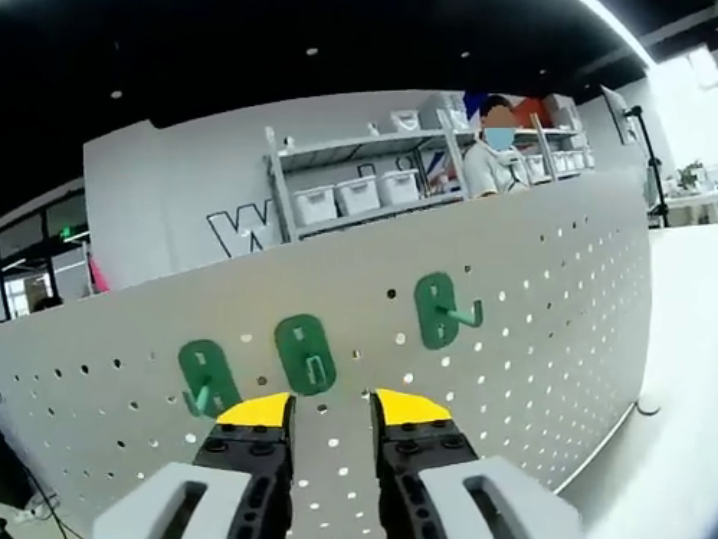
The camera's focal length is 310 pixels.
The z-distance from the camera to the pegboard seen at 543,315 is 7.8 in.
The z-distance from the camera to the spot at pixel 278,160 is 75.5 in.
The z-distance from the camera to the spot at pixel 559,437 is 8.9 in.
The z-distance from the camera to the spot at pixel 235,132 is 94.9 in.
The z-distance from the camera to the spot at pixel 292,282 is 5.7 in.
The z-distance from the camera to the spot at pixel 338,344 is 6.0 in.
